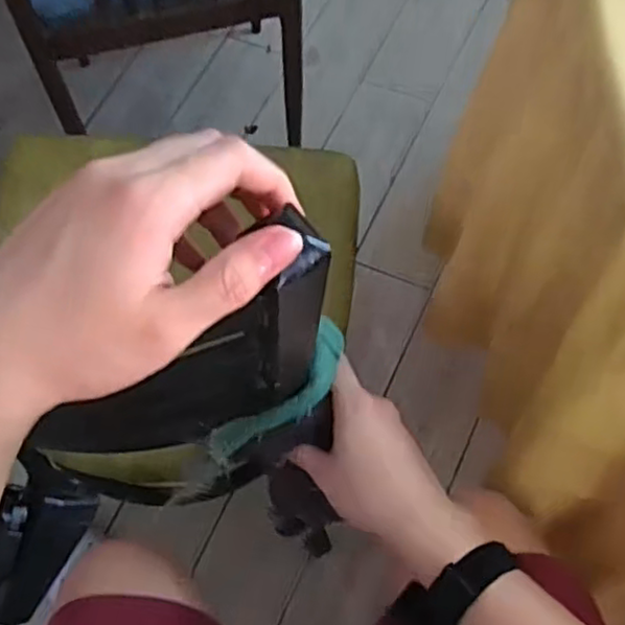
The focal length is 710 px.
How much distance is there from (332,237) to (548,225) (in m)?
0.261

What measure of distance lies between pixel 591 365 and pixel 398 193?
36.75 inches

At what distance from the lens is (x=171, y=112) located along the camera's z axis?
1.440 meters

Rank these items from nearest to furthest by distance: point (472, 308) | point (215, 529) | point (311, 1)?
point (472, 308)
point (215, 529)
point (311, 1)

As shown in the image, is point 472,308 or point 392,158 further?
point 392,158

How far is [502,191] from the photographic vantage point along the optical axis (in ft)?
2.090

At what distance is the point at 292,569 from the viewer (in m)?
1.039

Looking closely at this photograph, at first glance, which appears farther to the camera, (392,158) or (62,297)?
(392,158)

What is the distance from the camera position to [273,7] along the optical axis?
1080mm

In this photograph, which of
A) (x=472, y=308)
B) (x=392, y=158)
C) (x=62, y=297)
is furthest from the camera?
(x=392, y=158)

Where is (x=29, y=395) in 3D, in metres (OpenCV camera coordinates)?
(-0.108, 0.033, 0.266)

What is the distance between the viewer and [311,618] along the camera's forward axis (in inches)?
39.80

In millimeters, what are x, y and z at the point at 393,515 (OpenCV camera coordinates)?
(50, 128, 431)

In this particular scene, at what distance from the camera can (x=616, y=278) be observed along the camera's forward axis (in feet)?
1.472

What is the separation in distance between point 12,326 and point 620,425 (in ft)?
1.260

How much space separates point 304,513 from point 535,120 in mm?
373

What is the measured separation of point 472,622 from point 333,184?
0.537 metres

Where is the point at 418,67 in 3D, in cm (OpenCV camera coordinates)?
(20.7, -47.3, 150.9)

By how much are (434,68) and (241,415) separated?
46.47 inches

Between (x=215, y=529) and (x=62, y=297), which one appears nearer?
(x=62, y=297)

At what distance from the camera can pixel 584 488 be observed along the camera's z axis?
0.542 m

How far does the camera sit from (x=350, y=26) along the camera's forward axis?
1552 millimetres

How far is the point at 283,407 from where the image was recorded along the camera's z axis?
47.8 cm
